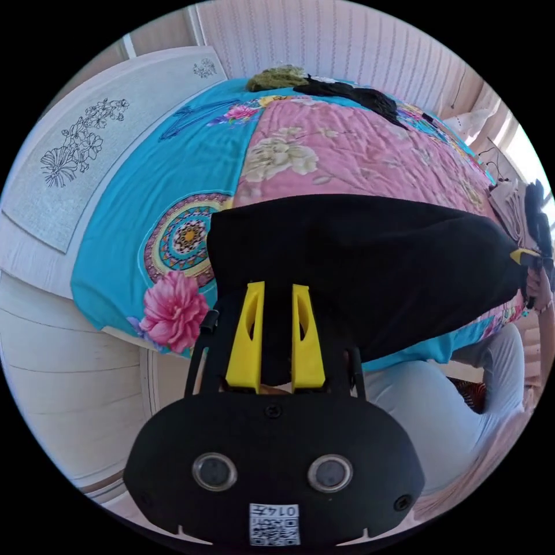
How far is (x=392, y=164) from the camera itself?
33.7cm

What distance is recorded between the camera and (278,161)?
34.5cm

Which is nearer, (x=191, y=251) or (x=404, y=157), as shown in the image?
(x=191, y=251)

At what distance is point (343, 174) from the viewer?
0.320 metres

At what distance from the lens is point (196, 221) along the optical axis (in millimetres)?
316

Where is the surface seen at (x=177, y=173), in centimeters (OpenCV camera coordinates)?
(-32.2, -33.4, 37.5)

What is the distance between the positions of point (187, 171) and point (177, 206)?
0.145 meters

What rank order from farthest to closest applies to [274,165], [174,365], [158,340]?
1. [174,365]
2. [274,165]
3. [158,340]

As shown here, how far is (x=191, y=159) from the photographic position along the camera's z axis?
1.281 feet

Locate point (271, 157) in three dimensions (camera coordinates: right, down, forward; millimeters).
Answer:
(-27, -328, 356)

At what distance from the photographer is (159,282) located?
284 mm

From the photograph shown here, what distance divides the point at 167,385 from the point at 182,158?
136.3cm

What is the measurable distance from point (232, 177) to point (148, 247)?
10.56 inches

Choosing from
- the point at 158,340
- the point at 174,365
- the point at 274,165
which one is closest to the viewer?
the point at 158,340

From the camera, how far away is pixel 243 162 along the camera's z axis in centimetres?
37.1

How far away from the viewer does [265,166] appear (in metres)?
0.340

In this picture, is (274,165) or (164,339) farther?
(274,165)

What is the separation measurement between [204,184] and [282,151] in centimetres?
22.7

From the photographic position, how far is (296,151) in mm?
360

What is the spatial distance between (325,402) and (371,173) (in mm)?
481

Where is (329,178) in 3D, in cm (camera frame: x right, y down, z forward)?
(10.6, -22.9, 31.2)

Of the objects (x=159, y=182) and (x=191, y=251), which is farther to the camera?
(x=159, y=182)

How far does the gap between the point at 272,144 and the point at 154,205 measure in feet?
1.254
